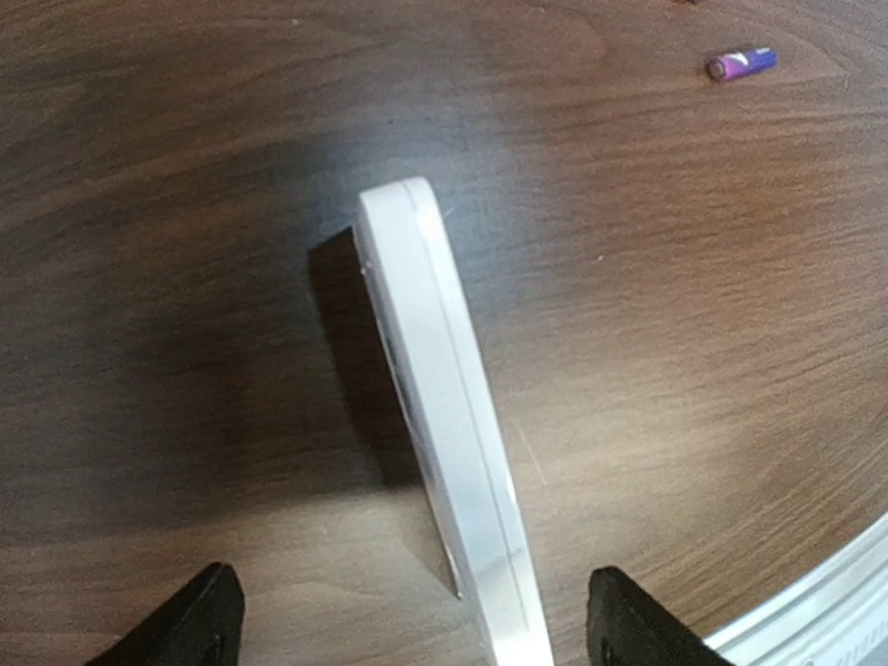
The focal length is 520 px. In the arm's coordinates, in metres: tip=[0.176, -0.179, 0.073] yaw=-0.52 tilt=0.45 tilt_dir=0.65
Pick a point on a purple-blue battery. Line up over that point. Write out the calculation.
Purple-blue battery: pixel (725, 67)
Going straight down, the gripper lands at: (373, 490)
Gap right in the image ≈ 0.142 m
Gap up in the image ≈ 0.161 m
Image right, in the arm's axes = (cos(yaw), sin(yaw)) = (cos(-0.52), sin(-0.52)) = (0.868, -0.497)
Image up, in the arm's axes = (-sin(yaw), cos(yaw)) = (0.497, 0.868)
Move = gap right × image right + gap up × image up = 0.142 × (0.868, -0.497) + 0.161 × (0.497, 0.868) = (0.203, 0.069) m
Target = tip + move = (0.176, -0.179) + (0.203, 0.069) = (0.379, -0.110) m
Distance to move = √(0.203² + 0.069²) = 0.214 m
Lined up before the move (within 0.02 m)? 0.214 ≥ 0.02, so no
